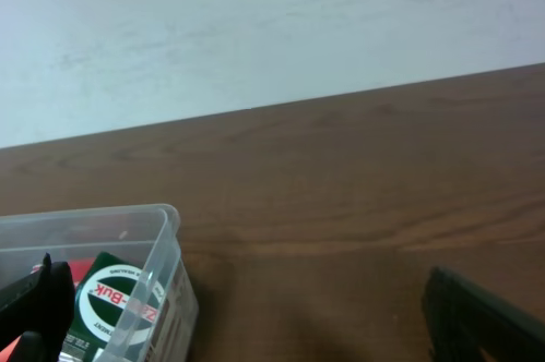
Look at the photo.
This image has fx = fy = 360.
the container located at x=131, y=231 lateral offset from the fingertips (millimetres):
left 90
range to the container (millimetres):
270
